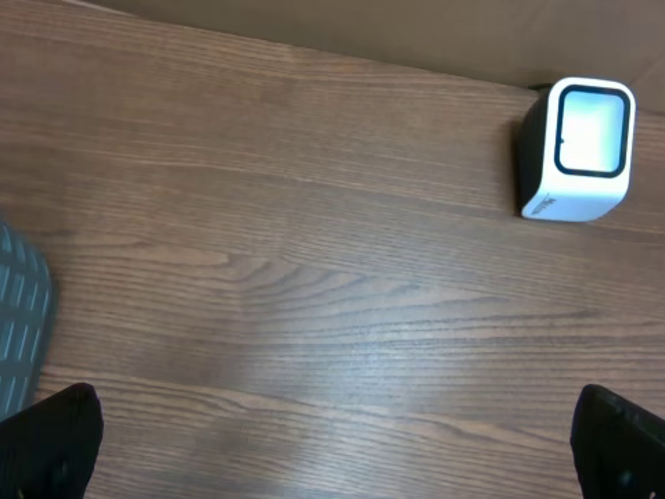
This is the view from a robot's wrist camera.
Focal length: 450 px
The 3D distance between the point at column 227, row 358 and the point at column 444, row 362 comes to 20.1 centimeters.
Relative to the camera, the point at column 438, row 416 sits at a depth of 41.0 centimeters.
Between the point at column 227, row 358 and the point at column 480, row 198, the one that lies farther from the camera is the point at column 480, row 198.
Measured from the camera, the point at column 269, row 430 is 39.2 centimeters away.
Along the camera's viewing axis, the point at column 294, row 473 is 38.4 centimeters out.
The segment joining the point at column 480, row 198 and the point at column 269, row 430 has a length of 31.4 centimeters.
